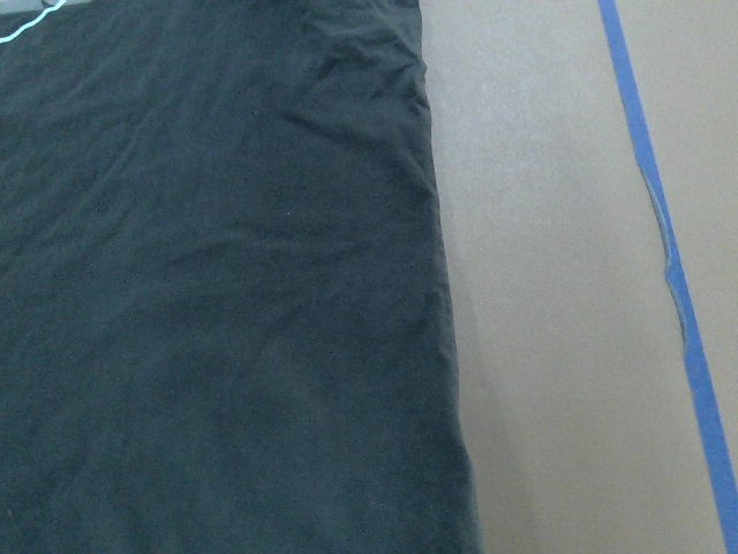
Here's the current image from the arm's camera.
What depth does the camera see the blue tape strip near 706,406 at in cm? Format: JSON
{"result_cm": 23.8}
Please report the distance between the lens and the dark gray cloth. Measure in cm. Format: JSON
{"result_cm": 27.5}
